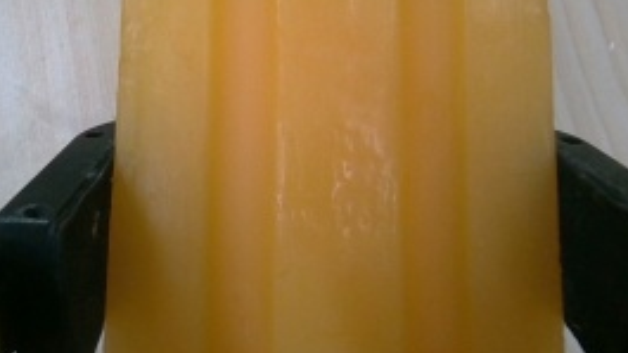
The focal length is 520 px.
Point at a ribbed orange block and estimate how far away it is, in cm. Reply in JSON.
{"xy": [335, 157], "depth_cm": 7.5}
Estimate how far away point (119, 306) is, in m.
0.08
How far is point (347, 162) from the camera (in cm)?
7.5
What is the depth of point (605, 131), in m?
0.21
